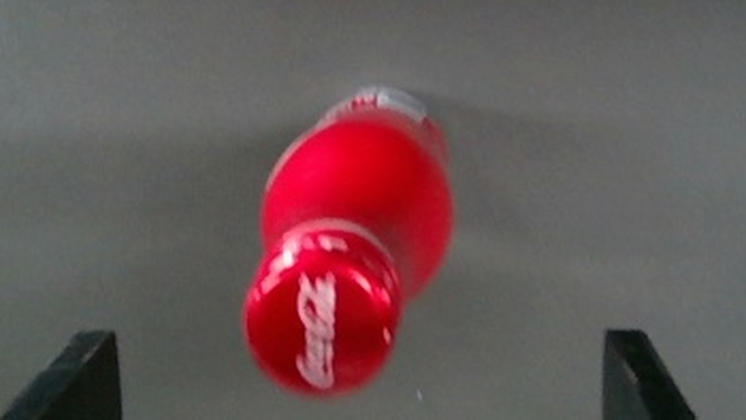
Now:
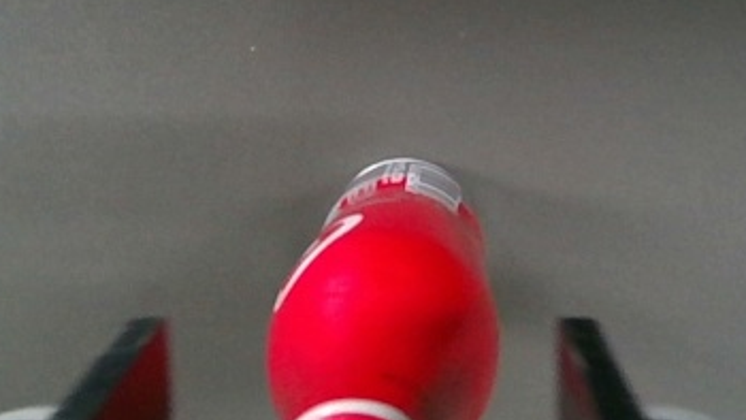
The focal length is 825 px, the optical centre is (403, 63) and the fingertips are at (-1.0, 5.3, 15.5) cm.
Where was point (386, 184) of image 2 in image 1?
[359, 103]
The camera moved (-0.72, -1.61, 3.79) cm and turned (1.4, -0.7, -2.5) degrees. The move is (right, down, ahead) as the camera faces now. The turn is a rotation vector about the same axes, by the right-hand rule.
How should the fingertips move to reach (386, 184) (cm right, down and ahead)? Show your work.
In image 1: (359, 103)
Lens distortion: small
With the camera's turn undone = (359, 103) rotated by (-1.4, 0.7, 2.5) degrees = (367, 121)
Disparity in y = 121 - 184 = -63 px
Pixels from centre = 121 - 63 = 58 px
Depth = (focal length * move down - pixels from centre * move ahead) / disparity = (825 * (-1.61) - 58 * 3.79) / (-63) = (-1328.25 - 219.82) / (-63) = -1548.07 / (-63) = 24.6 cm
Right of the camera = (x - centre x) * depth / focal length = (386 - 403) * 24.6 / 825 = -0.5 cm
Down from the camera = (y - centre y) * depth / focal length = (184 - 63) * 24.6 / 825 = 3.6 cm
Offset = (right, down, depth) - fingertips = (-0.5, 3.6, 24.6) - (-1.0, 5.3, 15.5) = (0.5, -1.7, 9.1) cm
Between the fingers? no
